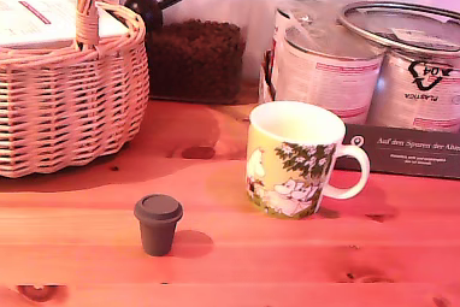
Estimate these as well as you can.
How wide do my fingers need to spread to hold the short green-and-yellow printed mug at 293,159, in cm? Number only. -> 10.1
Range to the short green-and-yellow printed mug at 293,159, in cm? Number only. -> 43.9
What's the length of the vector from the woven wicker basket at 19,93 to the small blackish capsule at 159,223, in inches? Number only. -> 5.9
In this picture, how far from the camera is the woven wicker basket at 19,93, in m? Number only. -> 0.417
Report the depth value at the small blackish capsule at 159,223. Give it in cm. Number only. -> 38.8
